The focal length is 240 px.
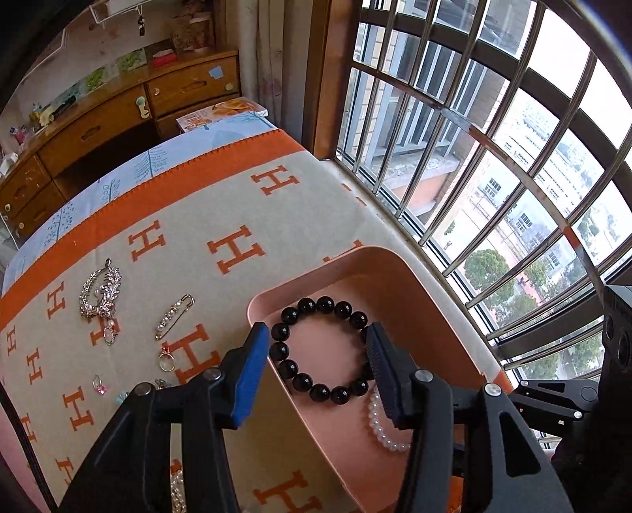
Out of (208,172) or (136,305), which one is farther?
(208,172)

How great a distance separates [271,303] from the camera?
7.25 inches

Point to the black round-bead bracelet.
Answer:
(324,349)

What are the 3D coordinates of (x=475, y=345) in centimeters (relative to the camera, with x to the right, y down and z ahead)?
(16.6, 8.0, 20.1)

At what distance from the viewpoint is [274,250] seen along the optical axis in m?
0.236

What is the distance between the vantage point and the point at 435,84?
386 millimetres

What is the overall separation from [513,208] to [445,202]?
19.0 cm

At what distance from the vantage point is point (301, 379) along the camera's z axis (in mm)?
168

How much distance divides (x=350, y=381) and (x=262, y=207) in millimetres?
200

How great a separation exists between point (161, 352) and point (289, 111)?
3.105 ft

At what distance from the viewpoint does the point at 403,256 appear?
0.246 metres

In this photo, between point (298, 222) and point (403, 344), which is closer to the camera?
point (403, 344)

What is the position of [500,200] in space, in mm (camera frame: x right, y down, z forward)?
(394, -143, 389)

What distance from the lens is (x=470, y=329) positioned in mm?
209

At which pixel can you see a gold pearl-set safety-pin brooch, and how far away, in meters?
(174,317), 0.194 meters

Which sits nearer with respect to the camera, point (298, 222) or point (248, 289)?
point (248, 289)

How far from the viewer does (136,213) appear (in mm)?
248

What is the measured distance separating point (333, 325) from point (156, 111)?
35.70 inches

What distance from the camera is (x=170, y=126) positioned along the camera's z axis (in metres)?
0.664
